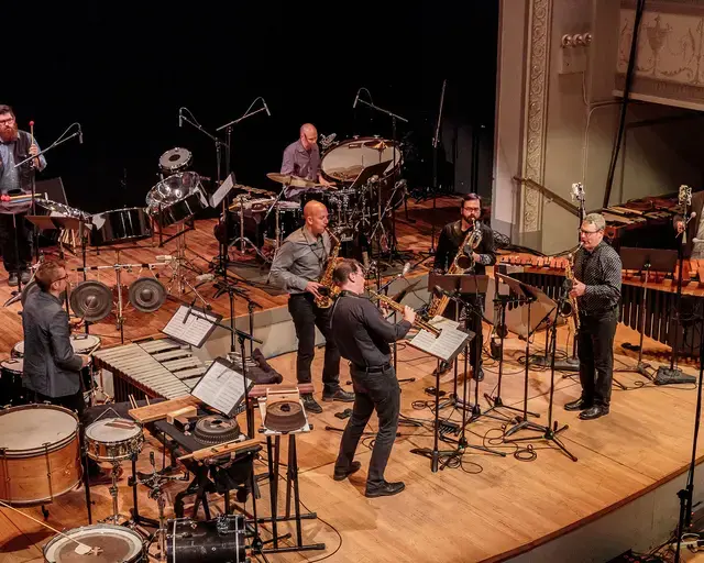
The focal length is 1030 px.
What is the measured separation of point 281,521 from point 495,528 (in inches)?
54.1

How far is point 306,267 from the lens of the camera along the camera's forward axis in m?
7.97

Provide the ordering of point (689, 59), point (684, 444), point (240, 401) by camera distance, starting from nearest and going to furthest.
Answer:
1. point (240, 401)
2. point (684, 444)
3. point (689, 59)

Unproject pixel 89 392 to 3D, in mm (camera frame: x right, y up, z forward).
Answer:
(-1918, -808, 7531)

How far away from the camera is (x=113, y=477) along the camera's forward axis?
6.27m

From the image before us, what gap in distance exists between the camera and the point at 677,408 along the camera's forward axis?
840 cm

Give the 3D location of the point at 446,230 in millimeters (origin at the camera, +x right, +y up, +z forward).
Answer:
(765, 416, 8383)

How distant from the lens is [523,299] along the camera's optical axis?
7699 millimetres

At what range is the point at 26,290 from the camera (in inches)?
288

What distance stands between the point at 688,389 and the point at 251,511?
13.4 ft

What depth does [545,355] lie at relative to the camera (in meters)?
9.38

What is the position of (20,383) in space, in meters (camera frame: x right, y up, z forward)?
(-2.33, -0.71, 7.24)

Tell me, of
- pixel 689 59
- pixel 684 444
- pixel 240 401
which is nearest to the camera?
pixel 240 401

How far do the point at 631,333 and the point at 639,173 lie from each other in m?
2.85

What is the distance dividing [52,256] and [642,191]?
22.6ft

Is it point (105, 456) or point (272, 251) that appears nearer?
point (105, 456)

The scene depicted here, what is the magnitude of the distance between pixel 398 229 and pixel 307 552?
22.2 ft

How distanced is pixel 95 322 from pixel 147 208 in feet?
4.58

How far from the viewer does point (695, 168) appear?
42.3ft

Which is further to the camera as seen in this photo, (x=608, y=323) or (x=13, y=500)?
(x=608, y=323)

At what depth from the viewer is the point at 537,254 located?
10.4m

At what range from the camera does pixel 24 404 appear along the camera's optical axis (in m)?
7.13
